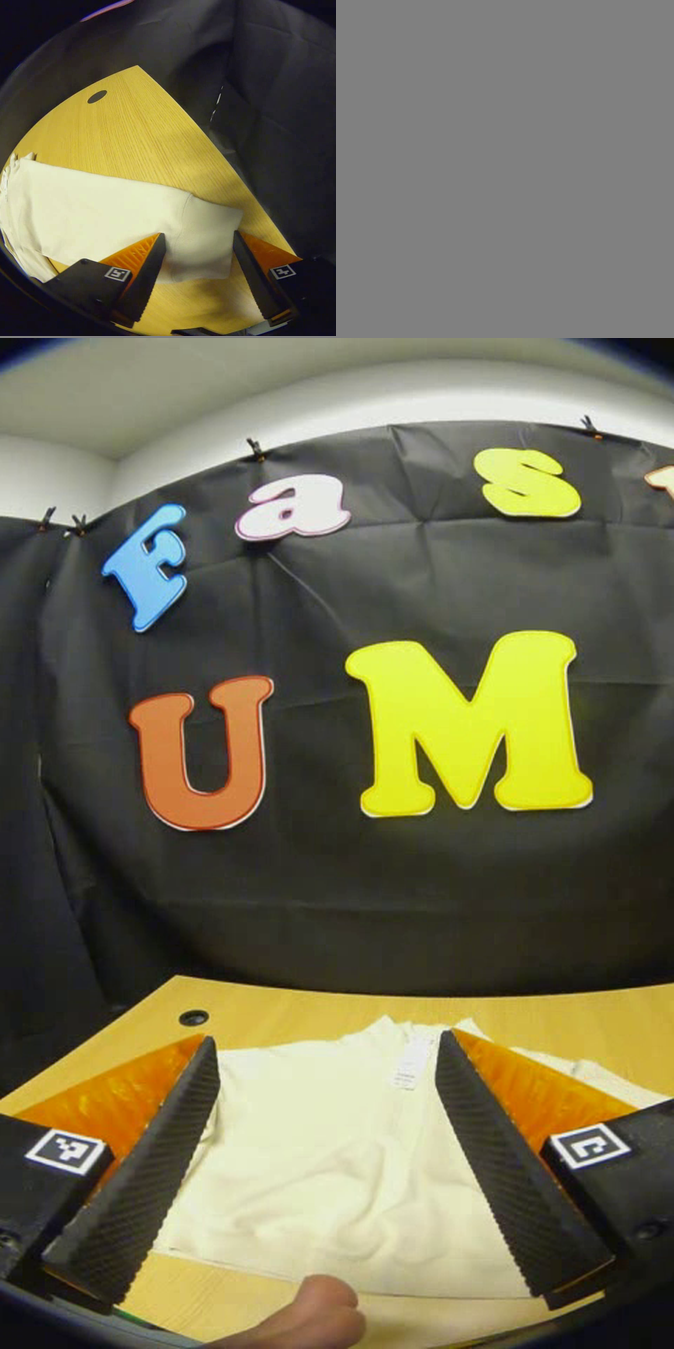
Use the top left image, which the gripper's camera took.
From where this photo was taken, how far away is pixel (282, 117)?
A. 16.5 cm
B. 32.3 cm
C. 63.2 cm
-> B
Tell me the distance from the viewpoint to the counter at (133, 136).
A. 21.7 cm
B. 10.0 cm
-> A
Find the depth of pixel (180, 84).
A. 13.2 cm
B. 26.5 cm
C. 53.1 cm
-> C
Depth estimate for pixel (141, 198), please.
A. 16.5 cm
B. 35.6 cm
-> A
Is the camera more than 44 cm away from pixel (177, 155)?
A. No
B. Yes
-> A
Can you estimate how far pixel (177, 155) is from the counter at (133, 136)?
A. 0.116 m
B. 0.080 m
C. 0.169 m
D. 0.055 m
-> B
